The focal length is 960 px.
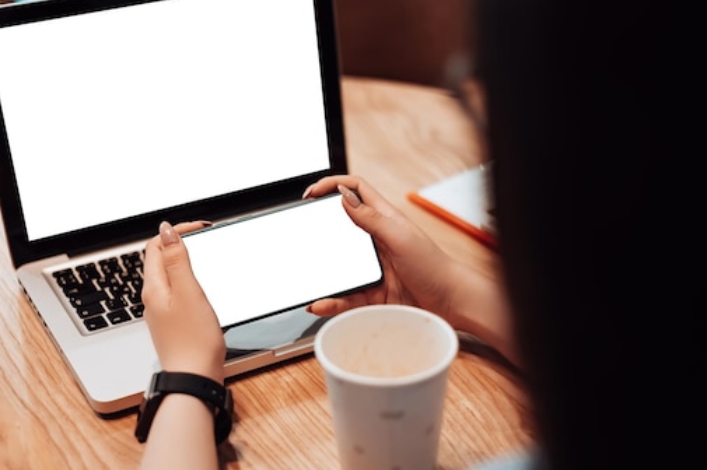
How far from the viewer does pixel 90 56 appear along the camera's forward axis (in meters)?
0.92

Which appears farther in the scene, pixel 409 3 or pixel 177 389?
pixel 409 3

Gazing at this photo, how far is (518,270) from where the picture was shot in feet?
1.22

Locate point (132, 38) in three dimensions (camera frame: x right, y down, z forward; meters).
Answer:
(-0.21, -0.19, 0.93)

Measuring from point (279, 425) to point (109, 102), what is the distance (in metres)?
0.37

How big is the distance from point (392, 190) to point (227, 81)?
256 mm

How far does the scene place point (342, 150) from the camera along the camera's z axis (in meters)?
1.04

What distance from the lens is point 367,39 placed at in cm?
166

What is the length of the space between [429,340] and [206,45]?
17.2 inches

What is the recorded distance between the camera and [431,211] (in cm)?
109

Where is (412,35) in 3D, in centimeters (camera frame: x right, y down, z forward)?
(10, -34, 165)

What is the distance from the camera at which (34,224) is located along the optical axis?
930mm

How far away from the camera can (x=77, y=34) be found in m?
0.91

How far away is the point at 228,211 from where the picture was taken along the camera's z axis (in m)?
1.01

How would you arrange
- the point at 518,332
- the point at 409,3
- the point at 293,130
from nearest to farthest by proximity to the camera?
1. the point at 518,332
2. the point at 293,130
3. the point at 409,3

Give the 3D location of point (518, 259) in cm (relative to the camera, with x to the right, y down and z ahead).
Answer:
(6, 1, 37)

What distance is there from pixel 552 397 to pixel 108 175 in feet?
2.16

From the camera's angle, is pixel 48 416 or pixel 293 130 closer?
pixel 48 416

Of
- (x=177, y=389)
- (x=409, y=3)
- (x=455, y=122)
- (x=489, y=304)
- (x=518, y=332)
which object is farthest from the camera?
(x=409, y=3)

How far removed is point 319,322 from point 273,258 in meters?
0.07

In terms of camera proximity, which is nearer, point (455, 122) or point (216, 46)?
point (216, 46)

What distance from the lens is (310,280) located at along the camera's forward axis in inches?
34.2

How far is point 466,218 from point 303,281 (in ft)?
0.84
